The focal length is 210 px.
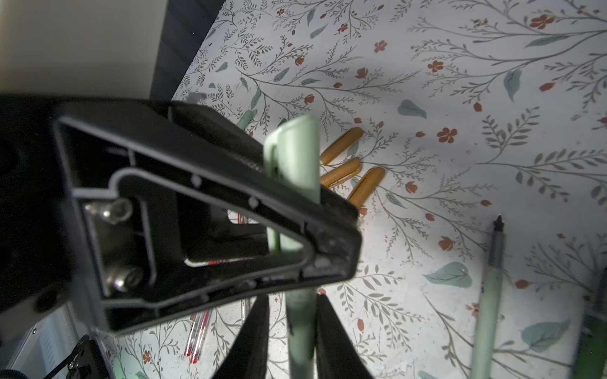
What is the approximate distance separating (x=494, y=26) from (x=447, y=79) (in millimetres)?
68

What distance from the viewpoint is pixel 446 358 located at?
0.561 feet

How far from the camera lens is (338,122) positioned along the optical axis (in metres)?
0.274

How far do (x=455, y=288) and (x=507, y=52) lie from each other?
223 mm

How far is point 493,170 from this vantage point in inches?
7.56

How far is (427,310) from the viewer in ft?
0.606

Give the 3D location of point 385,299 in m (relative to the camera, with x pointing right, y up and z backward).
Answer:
(0.086, -0.099, -0.200)

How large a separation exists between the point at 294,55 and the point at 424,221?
0.295m

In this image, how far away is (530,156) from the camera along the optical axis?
0.184 m

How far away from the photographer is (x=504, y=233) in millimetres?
177

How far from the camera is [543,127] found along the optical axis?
185 millimetres

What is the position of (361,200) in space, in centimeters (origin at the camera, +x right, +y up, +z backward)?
(7.2, -1.4, -22.6)

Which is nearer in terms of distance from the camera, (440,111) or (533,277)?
(533,277)

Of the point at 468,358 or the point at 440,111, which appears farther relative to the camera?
the point at 440,111

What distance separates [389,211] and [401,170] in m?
0.043

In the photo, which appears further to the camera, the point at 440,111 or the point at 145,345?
the point at 145,345

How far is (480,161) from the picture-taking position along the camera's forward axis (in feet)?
0.649
